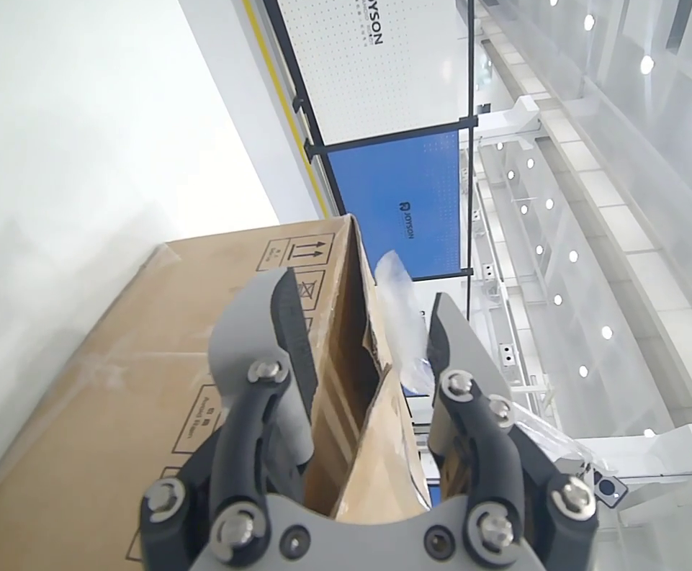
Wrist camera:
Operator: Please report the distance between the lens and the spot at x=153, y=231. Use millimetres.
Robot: 280 millimetres.
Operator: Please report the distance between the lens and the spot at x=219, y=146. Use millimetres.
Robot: 381 millimetres.
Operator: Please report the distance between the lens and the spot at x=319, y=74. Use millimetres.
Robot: 2110 millimetres.
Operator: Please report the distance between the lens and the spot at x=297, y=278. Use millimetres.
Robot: 206 millimetres.
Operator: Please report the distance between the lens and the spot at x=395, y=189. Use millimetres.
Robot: 2630 millimetres.
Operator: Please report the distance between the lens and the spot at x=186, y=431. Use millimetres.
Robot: 147 millimetres.
